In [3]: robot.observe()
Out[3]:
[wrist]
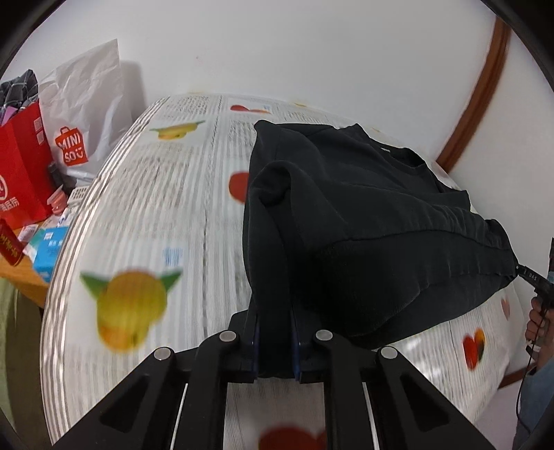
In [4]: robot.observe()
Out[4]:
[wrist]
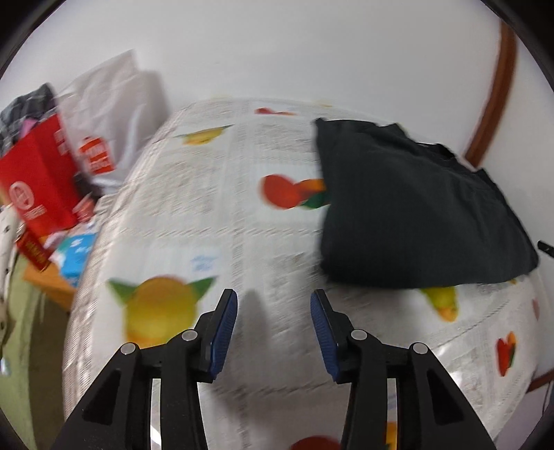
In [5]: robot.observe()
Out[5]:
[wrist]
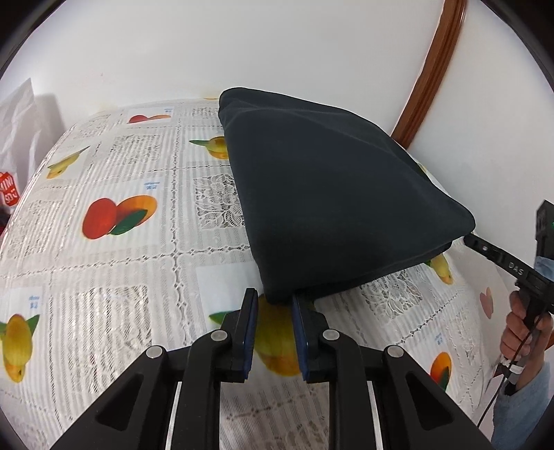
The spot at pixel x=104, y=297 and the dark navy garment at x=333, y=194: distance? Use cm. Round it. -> 19 centimeters
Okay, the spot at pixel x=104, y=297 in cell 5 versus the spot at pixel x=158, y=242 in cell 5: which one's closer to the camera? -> The spot at pixel x=104, y=297 in cell 5
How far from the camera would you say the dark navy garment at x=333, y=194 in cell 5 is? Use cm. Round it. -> 15 centimeters
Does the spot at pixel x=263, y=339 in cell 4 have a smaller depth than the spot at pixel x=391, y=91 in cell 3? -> Yes
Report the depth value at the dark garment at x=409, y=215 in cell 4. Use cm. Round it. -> 19 centimeters
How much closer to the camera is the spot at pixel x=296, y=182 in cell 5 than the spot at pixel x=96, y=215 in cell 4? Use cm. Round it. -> 21 centimeters
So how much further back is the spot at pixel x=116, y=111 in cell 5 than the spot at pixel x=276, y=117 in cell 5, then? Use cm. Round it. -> 9 centimeters
